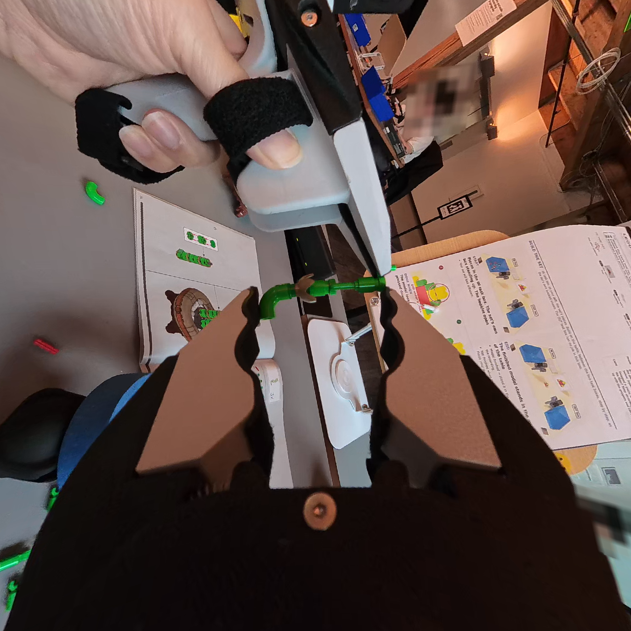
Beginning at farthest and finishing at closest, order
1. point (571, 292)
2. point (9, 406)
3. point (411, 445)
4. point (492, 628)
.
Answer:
point (571, 292), point (9, 406), point (411, 445), point (492, 628)

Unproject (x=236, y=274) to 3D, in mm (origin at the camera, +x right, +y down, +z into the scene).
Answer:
(-111, -60, 406)

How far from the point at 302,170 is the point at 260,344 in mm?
293

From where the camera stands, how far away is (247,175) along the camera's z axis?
124 millimetres

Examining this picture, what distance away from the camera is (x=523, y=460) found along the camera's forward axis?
0.061 m

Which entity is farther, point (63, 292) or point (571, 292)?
point (571, 292)

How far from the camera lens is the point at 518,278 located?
1.294 feet

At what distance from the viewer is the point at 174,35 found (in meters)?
0.101

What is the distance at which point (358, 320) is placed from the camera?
2.255 metres

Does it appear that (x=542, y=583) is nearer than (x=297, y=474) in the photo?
Yes

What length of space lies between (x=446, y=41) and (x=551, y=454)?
3.928 metres

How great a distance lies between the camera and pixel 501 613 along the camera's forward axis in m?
0.039

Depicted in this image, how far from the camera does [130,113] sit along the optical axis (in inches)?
5.12

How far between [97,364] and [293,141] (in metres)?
0.242

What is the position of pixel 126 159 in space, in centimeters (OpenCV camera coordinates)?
(-9.1, -7.6, 13.9)

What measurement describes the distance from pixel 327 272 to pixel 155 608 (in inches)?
20.10

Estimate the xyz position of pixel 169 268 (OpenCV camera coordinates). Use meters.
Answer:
(-0.162, -0.054, 0.324)

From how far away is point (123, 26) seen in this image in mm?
101

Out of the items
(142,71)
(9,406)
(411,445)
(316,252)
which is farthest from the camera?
(316,252)

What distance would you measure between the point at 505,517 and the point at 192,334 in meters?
0.310

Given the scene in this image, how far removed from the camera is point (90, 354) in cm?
24.3

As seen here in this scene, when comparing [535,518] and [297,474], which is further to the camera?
[297,474]

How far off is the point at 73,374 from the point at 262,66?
250 millimetres
